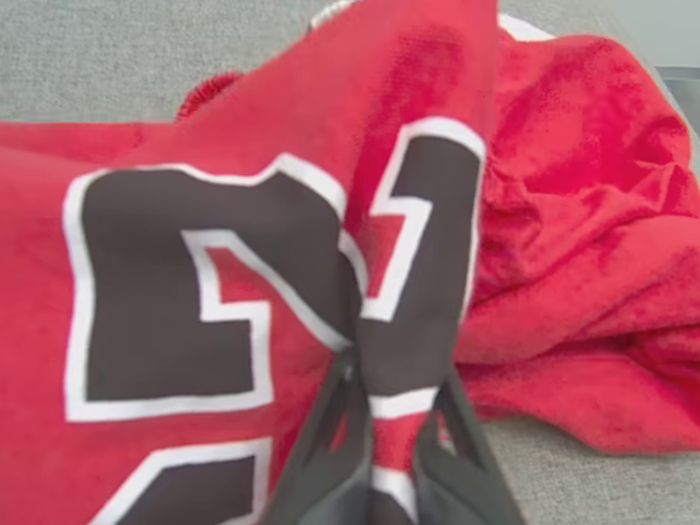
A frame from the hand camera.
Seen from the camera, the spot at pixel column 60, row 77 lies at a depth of 25 cm.
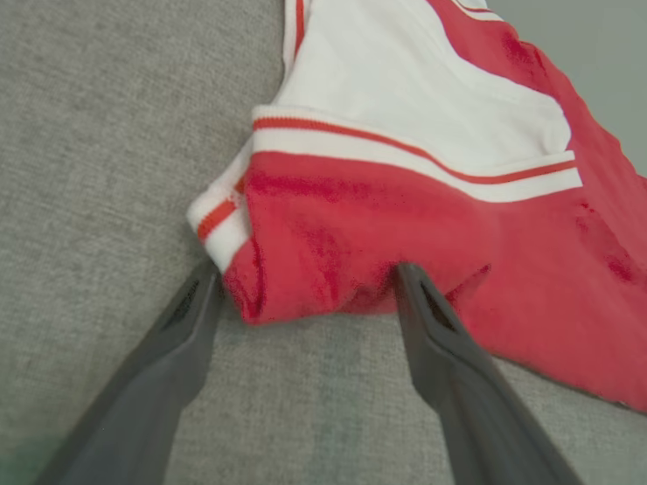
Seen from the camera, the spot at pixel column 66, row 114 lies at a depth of 9 cm.
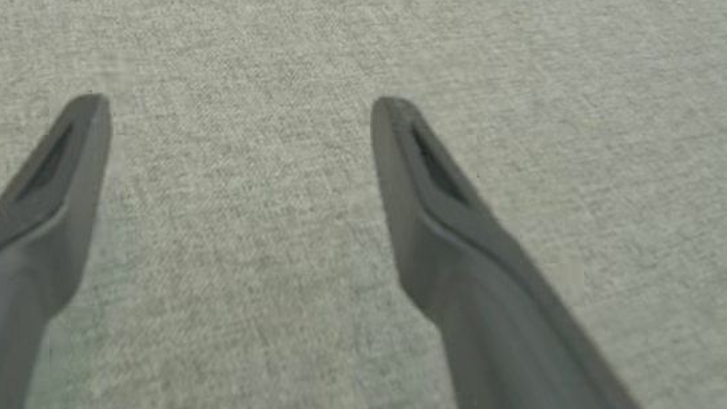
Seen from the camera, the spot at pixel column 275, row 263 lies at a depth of 12 cm.
